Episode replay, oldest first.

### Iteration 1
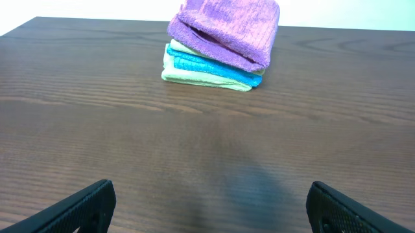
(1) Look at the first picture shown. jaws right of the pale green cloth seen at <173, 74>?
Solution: Yes
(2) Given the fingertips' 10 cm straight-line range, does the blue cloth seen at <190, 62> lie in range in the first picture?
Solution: No

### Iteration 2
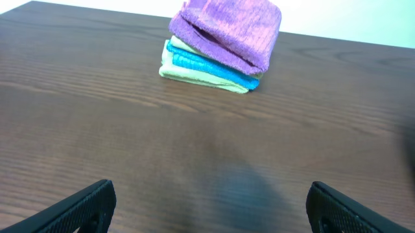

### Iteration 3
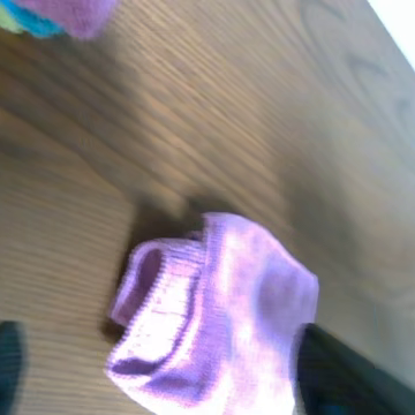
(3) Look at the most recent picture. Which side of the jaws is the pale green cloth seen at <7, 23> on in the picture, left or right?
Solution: Left
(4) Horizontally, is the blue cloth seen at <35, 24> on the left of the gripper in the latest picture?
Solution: Yes
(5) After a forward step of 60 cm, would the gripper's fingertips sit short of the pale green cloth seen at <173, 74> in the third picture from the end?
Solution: No
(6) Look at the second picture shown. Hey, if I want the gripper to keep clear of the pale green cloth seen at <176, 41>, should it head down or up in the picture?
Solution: Down
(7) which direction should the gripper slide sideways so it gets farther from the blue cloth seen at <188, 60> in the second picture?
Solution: Right
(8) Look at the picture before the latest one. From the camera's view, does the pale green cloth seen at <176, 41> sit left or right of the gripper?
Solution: Left
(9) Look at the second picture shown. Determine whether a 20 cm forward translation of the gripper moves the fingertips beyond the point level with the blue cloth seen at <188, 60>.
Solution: No
